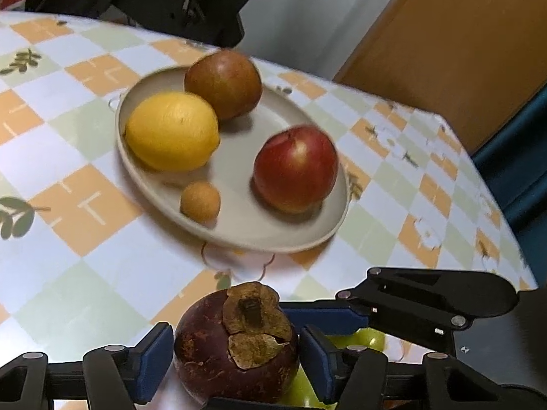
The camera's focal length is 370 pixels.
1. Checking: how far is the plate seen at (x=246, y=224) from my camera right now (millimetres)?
264
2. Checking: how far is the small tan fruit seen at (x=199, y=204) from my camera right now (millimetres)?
231
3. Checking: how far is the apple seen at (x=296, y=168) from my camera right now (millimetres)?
244
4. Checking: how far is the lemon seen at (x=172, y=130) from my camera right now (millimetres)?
218
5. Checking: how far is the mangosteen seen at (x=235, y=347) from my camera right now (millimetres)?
142
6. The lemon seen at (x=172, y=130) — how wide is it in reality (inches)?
2.4
